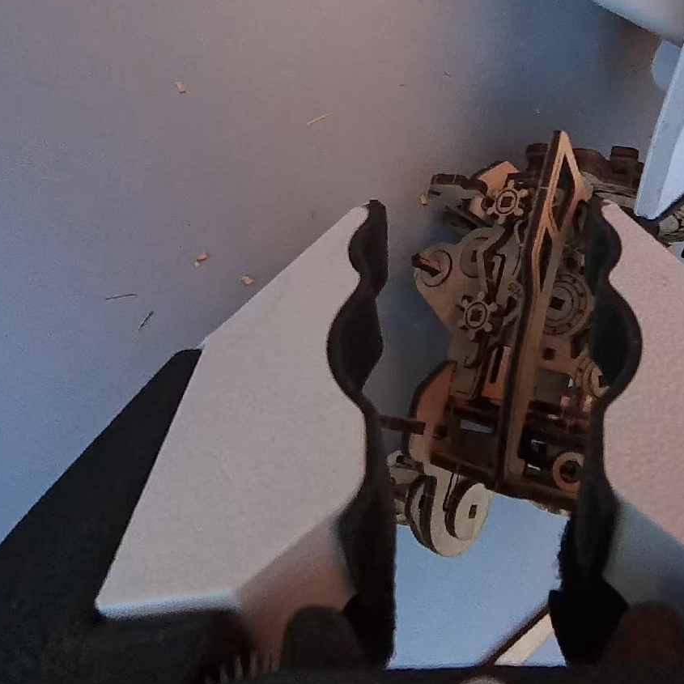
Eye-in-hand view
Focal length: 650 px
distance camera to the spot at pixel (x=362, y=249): 12 cm.
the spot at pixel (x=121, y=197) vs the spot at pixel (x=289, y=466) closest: The spot at pixel (x=289, y=466).
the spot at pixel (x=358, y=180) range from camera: 19 cm.
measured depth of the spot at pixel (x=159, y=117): 18 cm.
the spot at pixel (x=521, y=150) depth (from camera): 20 cm.
